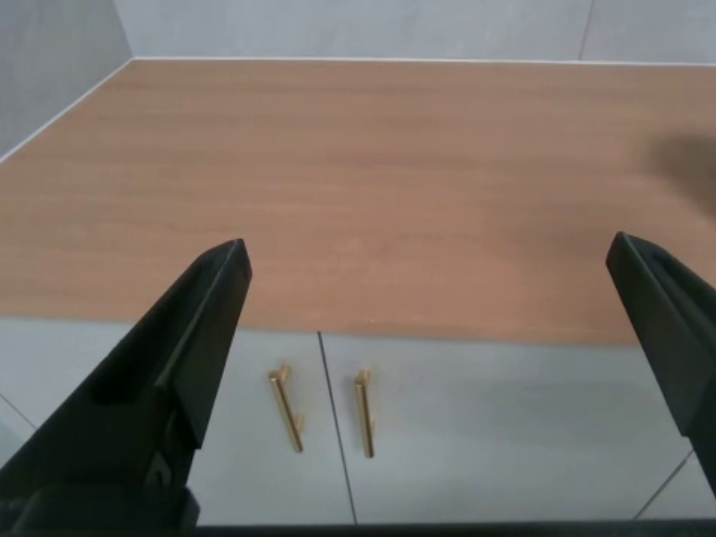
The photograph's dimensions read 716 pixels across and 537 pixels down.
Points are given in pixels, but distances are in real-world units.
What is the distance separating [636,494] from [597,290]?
1.321 ft

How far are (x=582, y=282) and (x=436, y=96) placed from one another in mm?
427

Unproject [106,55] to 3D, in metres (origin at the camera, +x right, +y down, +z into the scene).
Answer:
(-0.407, -0.346, 0.824)

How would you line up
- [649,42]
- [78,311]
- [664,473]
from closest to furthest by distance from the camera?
1. [78,311]
2. [664,473]
3. [649,42]

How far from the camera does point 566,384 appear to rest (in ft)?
1.464

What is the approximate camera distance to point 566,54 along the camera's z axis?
80.9 cm

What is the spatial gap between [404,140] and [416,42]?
30.1 cm

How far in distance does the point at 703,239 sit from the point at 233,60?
78.3cm

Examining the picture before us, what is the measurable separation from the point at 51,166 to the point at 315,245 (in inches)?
14.94

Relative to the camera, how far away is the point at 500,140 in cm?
62.0

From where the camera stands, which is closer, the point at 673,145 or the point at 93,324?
the point at 93,324

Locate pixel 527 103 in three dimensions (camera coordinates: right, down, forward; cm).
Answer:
(25.2, -24.5, 70.7)

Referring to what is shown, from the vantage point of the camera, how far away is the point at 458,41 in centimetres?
81.8

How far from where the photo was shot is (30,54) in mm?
684

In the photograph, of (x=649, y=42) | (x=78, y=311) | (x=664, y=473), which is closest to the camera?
(x=78, y=311)

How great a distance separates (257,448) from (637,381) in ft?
1.514

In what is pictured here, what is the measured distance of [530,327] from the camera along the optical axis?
38.5cm

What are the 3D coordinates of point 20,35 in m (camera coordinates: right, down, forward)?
(-0.438, -0.304, 0.668)

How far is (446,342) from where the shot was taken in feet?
1.362

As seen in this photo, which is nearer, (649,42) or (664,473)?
(664,473)

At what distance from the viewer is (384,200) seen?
52.7 centimetres

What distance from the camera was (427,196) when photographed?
0.531m
